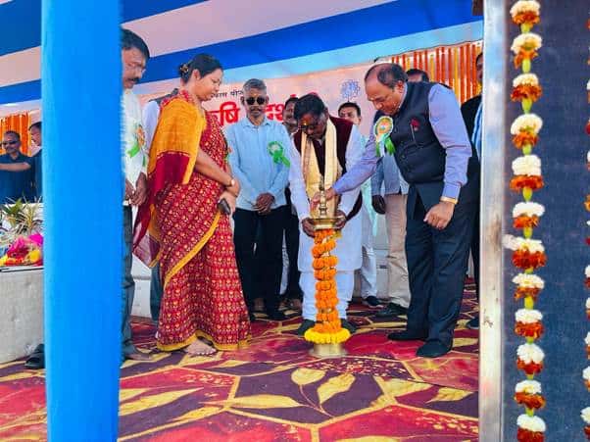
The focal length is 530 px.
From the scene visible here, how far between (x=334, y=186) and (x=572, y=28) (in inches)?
68.5

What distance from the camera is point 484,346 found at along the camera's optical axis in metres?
1.14

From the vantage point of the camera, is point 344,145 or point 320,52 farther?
point 320,52

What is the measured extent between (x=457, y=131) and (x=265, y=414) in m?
1.46

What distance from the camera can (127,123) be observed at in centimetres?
232

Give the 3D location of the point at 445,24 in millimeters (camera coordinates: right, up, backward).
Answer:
(1151, 1507, -4020)

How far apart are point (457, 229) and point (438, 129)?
472 mm

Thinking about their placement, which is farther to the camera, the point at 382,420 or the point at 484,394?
the point at 382,420

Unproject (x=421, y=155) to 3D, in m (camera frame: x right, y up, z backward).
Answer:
(0.60, 0.31, -2.48)

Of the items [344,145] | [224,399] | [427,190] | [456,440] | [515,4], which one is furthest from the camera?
[344,145]

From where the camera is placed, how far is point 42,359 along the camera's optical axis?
241cm

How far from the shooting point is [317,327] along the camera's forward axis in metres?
2.53

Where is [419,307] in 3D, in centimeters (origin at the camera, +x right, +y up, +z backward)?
(65, -45, -272)

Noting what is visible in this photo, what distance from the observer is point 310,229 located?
8.90ft

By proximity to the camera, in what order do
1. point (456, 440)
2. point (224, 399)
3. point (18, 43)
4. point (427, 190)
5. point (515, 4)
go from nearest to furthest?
1. point (515, 4)
2. point (456, 440)
3. point (224, 399)
4. point (427, 190)
5. point (18, 43)

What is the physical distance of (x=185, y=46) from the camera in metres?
4.55

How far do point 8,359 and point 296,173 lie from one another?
173cm

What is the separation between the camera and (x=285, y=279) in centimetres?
415

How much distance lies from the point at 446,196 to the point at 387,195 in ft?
4.13

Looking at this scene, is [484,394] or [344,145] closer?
[484,394]

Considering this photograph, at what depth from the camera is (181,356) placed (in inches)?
101

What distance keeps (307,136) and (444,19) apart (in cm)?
180

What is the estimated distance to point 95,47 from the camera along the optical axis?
3.02 ft
